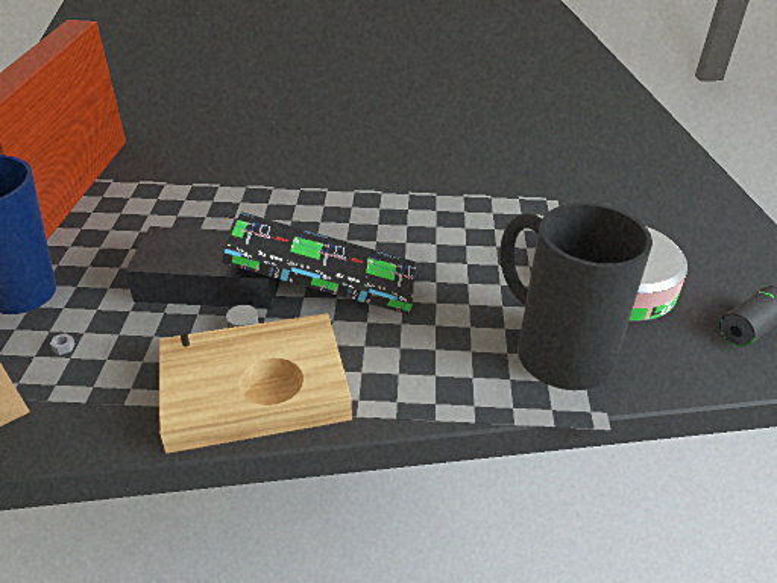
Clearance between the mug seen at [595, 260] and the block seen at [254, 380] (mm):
122 mm
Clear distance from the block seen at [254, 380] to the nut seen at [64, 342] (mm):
66 mm
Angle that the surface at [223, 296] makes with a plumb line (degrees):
0 degrees
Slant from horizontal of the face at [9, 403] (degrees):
36 degrees
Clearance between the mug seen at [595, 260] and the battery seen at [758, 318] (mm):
81 mm
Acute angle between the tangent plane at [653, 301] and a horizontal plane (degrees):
90 degrees
